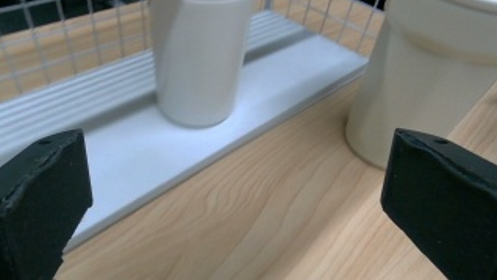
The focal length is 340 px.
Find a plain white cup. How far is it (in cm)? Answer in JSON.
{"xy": [188, 63], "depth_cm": 22.8}
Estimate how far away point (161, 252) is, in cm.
21.2
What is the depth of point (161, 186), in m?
0.234
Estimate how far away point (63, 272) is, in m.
0.197
